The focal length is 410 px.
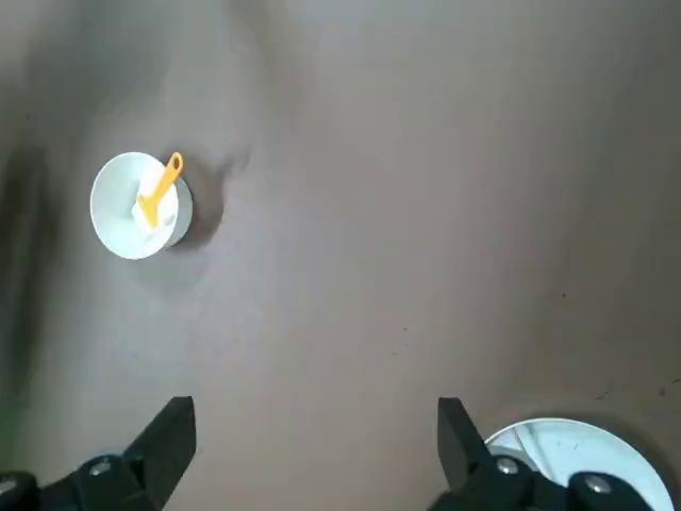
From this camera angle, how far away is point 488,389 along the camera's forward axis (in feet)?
1.345

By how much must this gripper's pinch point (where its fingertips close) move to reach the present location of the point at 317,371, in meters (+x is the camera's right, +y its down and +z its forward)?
(-0.018, 0.072, 0.302)

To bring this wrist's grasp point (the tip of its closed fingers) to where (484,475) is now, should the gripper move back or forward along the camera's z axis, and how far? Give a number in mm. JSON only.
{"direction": "back", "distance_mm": 62}

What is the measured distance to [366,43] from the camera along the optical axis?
16.79 inches

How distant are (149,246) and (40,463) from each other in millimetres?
369

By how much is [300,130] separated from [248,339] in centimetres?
24.4

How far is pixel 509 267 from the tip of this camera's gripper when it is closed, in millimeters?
302

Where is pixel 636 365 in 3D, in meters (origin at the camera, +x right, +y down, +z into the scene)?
(0.270, 0.099, 0.375)

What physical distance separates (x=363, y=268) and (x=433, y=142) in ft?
0.485

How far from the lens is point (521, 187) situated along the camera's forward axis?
39.3 cm

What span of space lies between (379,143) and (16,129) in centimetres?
50.3

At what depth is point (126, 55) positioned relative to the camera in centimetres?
50.5

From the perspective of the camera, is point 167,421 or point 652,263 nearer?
point 167,421

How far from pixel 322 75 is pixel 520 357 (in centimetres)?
35.4

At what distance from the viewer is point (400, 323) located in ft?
1.413

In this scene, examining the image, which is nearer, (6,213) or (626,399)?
(626,399)

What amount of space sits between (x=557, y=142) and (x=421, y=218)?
14.3cm

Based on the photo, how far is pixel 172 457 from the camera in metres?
0.121

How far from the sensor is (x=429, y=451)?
0.429m

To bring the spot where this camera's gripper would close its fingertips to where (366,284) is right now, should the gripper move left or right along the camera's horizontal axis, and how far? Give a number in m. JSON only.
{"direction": "right", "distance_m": 0.035}

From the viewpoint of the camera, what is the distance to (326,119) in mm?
442

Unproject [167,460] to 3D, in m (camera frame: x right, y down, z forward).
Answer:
(-0.050, 0.058, 0.117)

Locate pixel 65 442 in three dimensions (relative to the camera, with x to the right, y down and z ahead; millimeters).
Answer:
(-378, 253, 559)

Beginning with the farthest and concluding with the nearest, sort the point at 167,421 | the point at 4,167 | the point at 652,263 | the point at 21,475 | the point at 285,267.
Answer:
the point at 4,167 > the point at 285,267 > the point at 652,263 > the point at 167,421 > the point at 21,475

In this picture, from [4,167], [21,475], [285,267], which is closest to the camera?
[21,475]

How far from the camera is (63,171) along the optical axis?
1.771ft

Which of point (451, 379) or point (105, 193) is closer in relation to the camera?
point (451, 379)
